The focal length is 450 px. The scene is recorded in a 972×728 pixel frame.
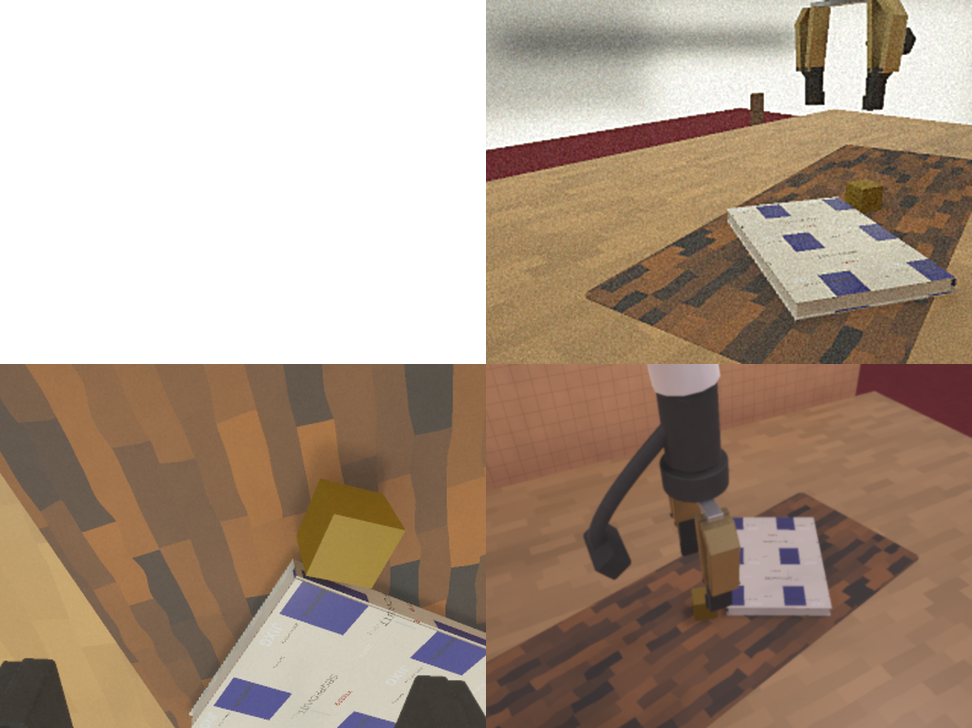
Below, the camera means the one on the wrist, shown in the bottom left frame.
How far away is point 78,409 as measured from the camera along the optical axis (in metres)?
0.17

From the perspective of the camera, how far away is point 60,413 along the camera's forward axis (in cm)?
16.6

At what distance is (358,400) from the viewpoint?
0.17 meters

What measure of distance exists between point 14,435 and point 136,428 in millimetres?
46

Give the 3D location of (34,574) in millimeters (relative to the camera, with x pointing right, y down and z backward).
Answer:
(-97, 13, -206)

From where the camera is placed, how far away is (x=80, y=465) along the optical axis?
177mm

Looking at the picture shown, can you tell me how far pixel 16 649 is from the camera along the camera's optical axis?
0.23 m

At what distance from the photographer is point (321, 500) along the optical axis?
178 mm

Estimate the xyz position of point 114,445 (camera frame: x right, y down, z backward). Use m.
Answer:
(-0.049, -0.038, -0.173)

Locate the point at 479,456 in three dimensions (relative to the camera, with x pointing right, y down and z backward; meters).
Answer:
(0.093, -0.035, -0.182)

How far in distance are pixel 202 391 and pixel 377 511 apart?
0.08m

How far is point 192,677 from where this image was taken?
250 millimetres

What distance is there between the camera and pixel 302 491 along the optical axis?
188mm

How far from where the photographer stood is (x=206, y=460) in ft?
0.58
